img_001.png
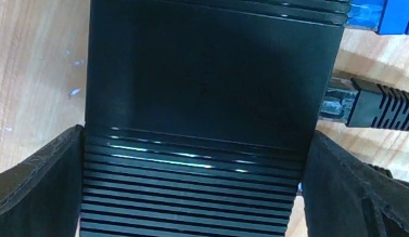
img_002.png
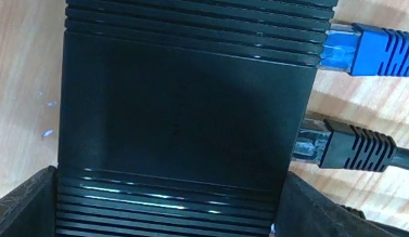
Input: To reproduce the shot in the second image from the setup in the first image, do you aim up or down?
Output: Up
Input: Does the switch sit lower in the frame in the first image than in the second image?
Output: No
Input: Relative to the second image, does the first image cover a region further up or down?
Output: Down
